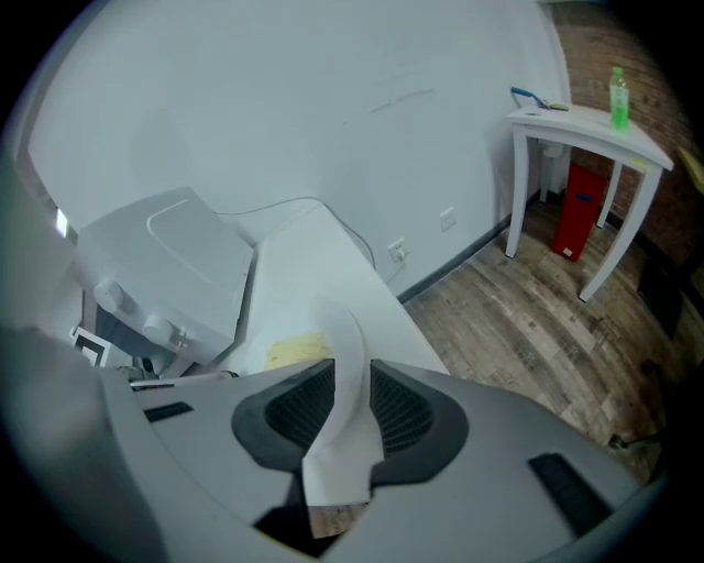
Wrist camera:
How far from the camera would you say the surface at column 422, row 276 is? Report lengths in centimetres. 89.6 cm.
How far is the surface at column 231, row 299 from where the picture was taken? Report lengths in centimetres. 23.6 cm.
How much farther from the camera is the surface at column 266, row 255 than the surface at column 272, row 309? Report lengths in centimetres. 14.5 cm.
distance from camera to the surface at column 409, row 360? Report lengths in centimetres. 10.9 cm.
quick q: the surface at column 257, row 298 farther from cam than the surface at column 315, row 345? Yes.
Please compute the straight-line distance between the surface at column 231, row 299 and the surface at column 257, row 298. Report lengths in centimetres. 4.5 cm.
